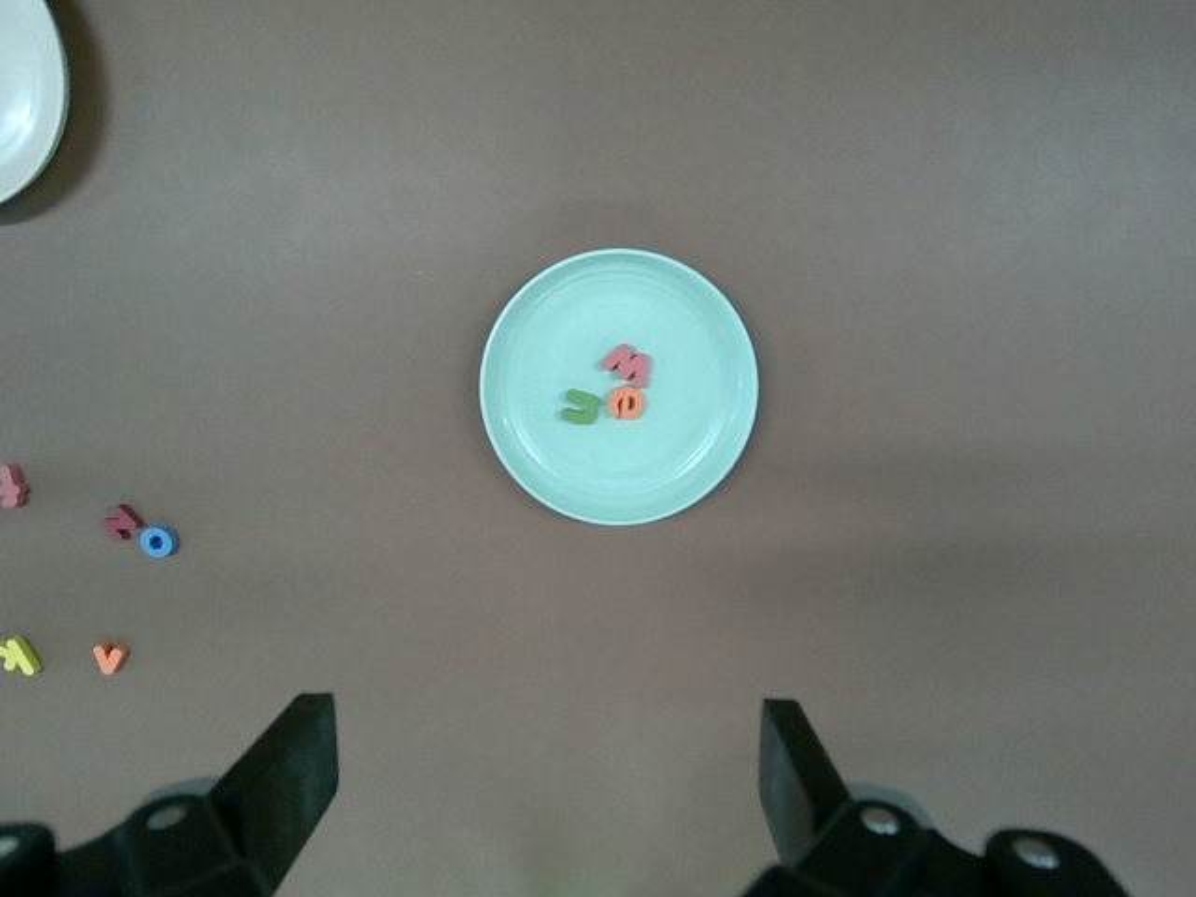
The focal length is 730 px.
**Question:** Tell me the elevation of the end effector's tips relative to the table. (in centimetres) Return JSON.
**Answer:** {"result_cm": 39.3}

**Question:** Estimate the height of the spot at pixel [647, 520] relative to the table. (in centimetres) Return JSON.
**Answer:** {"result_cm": 2.1}

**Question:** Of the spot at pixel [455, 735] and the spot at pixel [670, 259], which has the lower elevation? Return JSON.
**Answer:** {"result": "spot at pixel [455, 735]"}

